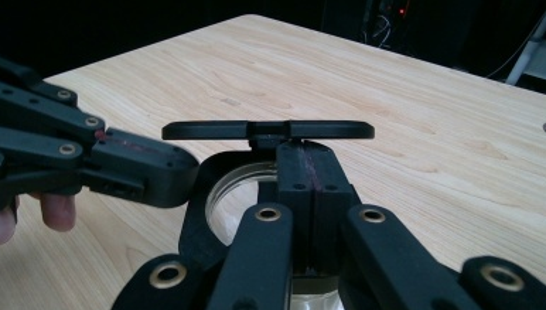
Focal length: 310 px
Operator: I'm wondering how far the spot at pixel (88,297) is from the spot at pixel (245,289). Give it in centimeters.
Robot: About 18.6 centimeters
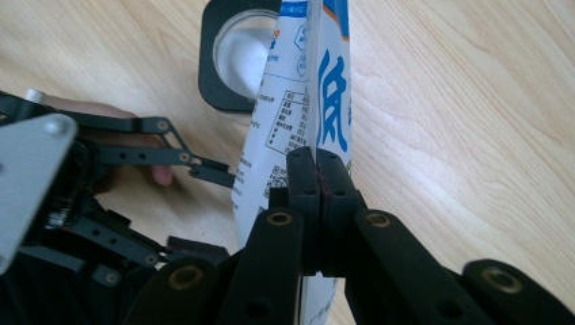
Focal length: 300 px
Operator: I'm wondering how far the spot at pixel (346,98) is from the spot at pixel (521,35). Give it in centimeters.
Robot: About 26.0 centimeters
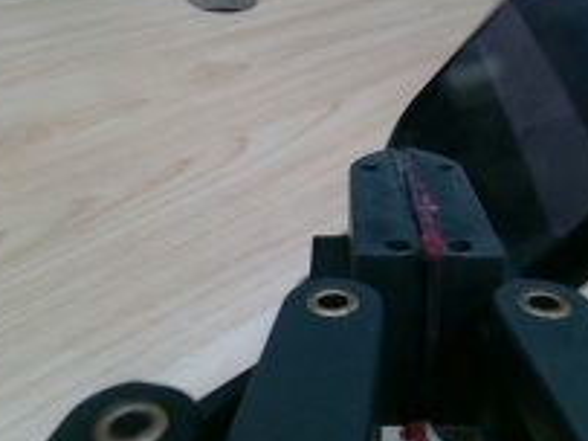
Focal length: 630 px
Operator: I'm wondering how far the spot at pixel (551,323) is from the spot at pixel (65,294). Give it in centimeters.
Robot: About 20.3 centimeters
